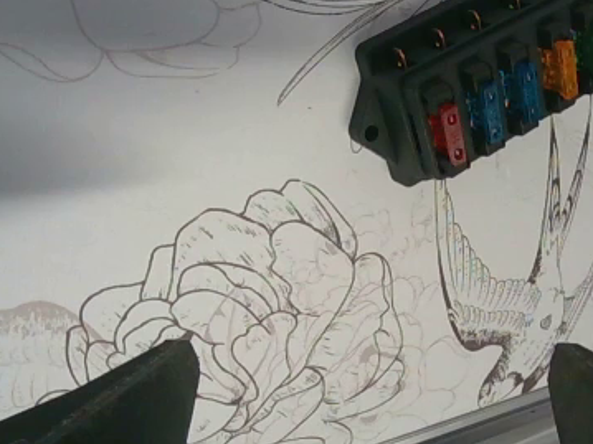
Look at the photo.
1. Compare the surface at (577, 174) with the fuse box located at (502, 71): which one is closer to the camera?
the fuse box located at (502, 71)
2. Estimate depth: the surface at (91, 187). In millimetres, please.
191mm
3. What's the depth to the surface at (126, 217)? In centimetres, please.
19.9cm
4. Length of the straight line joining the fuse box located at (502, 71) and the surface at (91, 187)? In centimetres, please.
13.0cm
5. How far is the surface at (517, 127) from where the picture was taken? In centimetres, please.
21.1cm
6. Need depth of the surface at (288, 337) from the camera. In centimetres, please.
24.0cm
